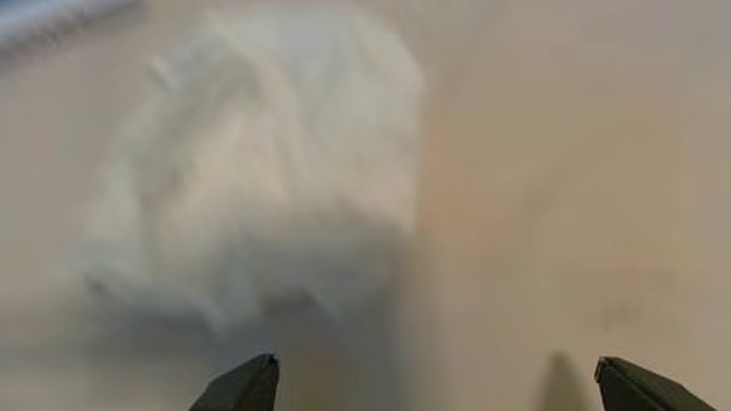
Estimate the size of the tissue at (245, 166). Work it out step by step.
Actual span: about 6.2 cm
Opposite edges: (107, 157), (418, 179)
Span in pixels = sqrt((418 - 107)^2 + (179 - 157)^2) = 312 px
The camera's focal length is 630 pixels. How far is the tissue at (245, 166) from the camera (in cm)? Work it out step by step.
Depth = focal length * actual span / span in pixels = 630 * 6.2 / 312 = 12.5 cm
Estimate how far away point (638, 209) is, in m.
0.132
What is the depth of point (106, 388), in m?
0.117
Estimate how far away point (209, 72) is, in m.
0.135
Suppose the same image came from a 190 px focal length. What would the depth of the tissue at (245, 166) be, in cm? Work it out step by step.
Depth = focal length * actual span / span in pixels = 190 * 6.2 / 312 = 3.8 cm
